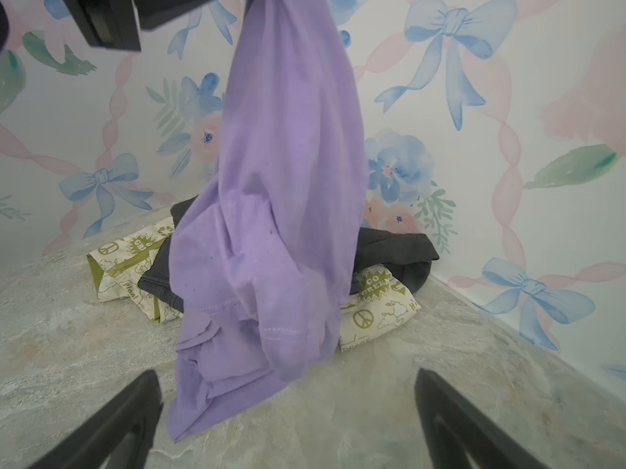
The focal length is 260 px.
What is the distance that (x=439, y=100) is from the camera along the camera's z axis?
447 mm

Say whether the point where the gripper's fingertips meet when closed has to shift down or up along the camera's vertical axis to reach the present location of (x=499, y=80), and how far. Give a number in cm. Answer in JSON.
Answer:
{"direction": "up", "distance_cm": 25.3}

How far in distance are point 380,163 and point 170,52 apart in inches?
18.08

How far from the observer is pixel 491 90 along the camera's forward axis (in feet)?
1.325

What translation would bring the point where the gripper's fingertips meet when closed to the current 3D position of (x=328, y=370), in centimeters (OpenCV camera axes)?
(3.0, 13.8, 29.7)

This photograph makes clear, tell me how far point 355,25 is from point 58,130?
0.538 m

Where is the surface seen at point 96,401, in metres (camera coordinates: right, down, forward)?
(-0.275, 0.199, 0.308)

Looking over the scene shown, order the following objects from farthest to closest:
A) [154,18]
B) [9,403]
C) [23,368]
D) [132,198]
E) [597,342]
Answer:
[132,198]
[597,342]
[23,368]
[9,403]
[154,18]

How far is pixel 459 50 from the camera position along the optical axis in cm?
40.6

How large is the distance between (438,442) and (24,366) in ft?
1.626

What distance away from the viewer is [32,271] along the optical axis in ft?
1.332

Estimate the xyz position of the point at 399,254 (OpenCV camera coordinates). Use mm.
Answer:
(146, 33, 471)

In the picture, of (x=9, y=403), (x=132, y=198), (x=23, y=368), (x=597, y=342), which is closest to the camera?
(x=9, y=403)

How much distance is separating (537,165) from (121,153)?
0.719 metres

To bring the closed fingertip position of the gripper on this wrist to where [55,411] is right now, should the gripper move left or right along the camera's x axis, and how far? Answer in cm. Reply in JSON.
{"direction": "left", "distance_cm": 30.5}

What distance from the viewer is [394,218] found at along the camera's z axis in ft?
1.926

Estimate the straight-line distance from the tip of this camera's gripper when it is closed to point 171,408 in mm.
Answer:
266

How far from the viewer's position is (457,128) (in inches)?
17.67

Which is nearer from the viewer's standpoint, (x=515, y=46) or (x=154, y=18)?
(x=154, y=18)

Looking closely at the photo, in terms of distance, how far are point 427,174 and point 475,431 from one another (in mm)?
492

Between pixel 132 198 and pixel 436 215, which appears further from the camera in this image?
pixel 132 198

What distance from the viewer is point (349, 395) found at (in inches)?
14.69

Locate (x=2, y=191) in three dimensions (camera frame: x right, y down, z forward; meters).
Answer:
(-0.510, -0.067, 0.385)

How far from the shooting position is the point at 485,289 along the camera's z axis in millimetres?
530

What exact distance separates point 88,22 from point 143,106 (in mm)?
459

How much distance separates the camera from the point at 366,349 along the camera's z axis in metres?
0.424

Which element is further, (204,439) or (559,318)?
(559,318)
